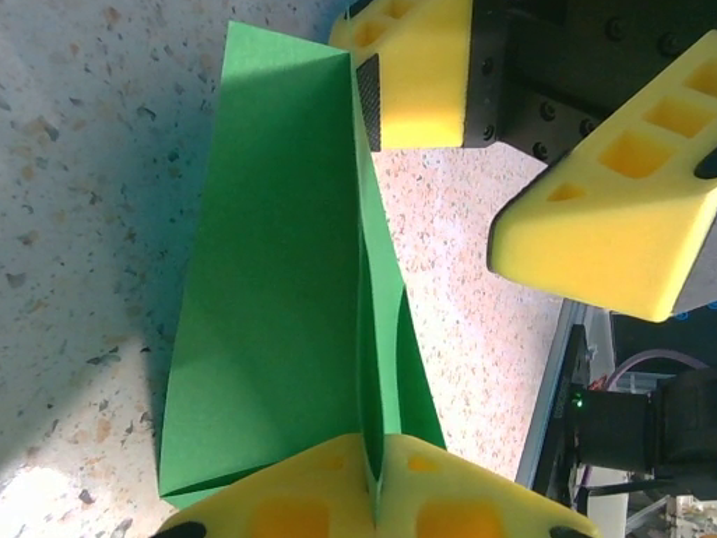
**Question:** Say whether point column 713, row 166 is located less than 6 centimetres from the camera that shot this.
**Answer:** Nope.

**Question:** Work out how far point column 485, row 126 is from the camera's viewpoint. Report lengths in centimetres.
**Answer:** 18.9 centimetres.

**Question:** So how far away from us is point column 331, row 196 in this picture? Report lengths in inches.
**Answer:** 4.5 inches.

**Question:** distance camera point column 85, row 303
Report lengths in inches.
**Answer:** 4.1 inches.

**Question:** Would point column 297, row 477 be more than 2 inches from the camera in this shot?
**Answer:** Yep.

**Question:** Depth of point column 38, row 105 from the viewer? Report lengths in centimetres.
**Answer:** 9.6 centimetres.

